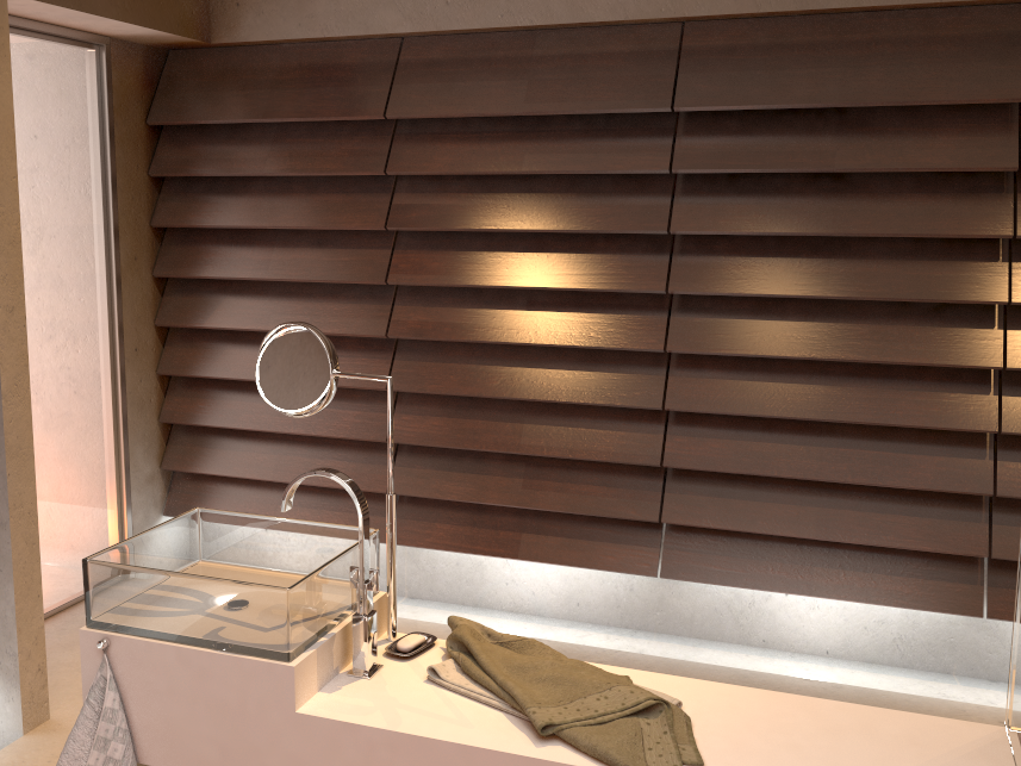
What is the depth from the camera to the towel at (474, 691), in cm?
176.9
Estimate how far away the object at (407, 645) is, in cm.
194.7
